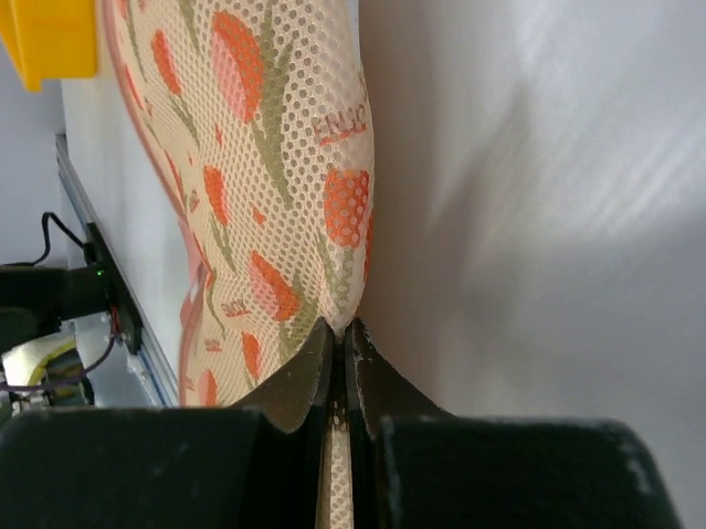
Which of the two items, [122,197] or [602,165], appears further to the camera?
[122,197]

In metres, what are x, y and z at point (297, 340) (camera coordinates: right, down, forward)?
(-0.020, 0.027, 0.153)

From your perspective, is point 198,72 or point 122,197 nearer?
point 198,72

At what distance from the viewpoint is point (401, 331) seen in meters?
0.170

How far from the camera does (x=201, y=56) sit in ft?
0.522

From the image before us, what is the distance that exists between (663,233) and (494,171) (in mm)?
45

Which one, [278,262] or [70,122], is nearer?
[278,262]

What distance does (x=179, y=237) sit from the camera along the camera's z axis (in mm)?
341

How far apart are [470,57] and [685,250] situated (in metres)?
0.075

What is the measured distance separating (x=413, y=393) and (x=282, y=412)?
27mm

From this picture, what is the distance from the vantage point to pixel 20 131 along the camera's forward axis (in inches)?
26.10

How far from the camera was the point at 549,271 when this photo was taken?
119 millimetres

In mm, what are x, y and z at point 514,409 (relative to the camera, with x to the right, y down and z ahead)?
(52, 46, 138)

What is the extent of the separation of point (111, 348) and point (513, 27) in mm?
690

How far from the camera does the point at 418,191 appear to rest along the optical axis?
0.488ft

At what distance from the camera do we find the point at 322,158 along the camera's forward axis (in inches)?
4.77

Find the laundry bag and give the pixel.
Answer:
[275, 143]

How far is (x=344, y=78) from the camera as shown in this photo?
0.115 meters
